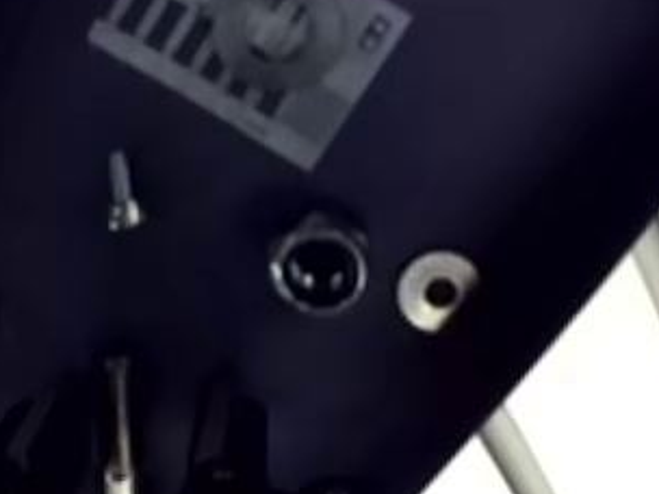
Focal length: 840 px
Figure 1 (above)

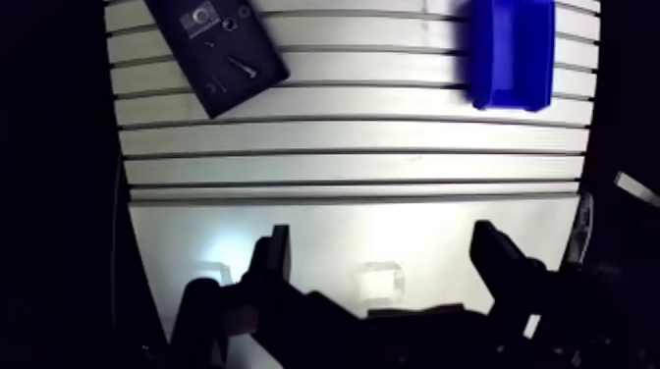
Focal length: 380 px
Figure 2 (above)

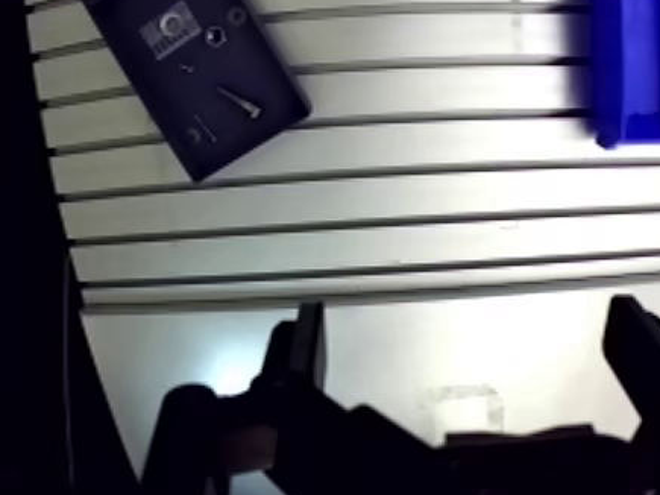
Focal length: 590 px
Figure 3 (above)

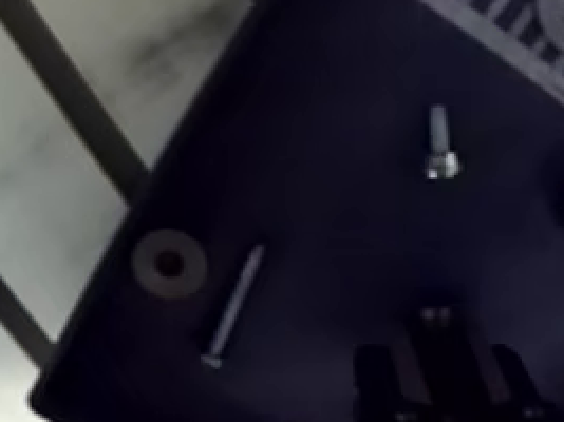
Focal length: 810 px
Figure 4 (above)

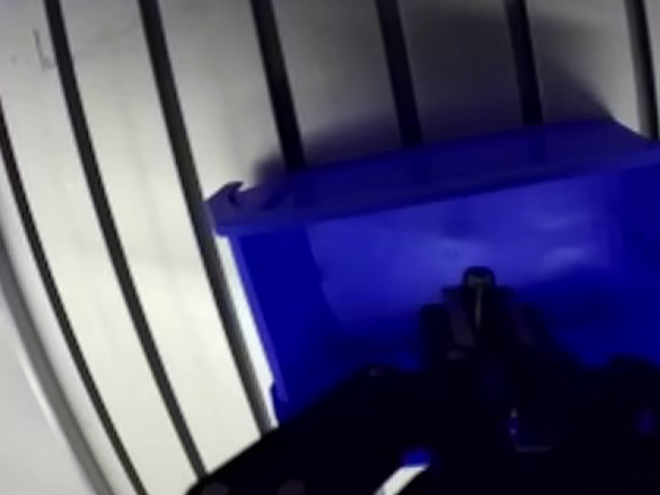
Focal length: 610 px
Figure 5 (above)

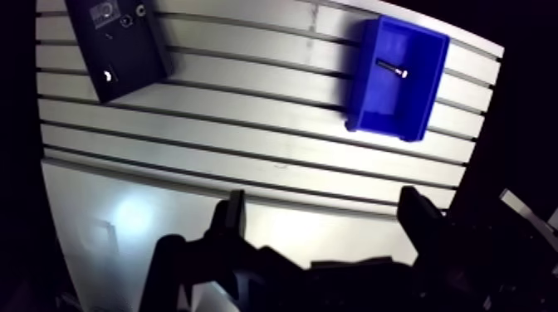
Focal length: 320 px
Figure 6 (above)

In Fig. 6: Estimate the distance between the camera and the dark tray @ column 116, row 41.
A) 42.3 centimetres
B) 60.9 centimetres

A)

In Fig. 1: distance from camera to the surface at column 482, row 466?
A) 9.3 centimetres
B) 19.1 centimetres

B)

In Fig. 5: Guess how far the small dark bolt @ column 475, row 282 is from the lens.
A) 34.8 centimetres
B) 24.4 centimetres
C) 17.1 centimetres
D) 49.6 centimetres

C)

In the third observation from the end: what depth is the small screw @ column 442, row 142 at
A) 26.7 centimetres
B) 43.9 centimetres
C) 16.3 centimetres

C)

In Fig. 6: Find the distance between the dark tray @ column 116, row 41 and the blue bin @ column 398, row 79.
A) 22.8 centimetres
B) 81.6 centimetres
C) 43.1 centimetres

C)

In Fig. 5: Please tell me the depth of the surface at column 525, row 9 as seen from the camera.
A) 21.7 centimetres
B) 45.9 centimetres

A)

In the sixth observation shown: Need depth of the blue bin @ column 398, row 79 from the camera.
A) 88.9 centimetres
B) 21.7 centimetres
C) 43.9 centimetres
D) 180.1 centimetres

C)

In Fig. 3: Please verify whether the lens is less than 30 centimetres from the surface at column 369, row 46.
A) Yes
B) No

B)

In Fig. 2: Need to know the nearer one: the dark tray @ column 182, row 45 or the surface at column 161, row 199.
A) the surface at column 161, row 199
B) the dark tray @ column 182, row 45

B)

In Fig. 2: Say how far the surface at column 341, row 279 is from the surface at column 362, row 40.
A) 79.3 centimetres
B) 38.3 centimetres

B)

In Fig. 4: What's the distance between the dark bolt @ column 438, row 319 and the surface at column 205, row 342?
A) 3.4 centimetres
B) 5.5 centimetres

B)

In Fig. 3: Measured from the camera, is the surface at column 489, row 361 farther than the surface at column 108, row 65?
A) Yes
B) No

A)

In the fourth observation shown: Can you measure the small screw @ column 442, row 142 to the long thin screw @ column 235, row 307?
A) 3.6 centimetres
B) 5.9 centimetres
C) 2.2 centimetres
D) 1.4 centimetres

B)

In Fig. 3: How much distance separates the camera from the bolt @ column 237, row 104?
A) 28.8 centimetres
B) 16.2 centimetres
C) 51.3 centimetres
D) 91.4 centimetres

C)

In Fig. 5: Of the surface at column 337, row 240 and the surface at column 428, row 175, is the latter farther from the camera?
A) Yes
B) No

B)

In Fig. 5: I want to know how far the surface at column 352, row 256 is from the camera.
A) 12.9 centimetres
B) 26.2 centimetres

B)

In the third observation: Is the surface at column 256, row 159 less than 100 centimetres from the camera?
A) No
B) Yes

B)

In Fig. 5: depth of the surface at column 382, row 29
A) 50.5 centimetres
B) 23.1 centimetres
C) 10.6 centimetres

B)

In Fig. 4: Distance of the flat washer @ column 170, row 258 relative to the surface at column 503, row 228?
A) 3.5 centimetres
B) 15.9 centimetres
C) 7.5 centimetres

C)

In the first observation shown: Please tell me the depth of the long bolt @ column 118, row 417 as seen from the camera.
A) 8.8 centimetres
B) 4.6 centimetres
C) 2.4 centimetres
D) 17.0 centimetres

D)

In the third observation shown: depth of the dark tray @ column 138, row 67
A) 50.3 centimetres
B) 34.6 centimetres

A)

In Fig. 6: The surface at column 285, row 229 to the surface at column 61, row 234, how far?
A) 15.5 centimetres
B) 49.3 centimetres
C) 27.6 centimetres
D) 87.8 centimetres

B)

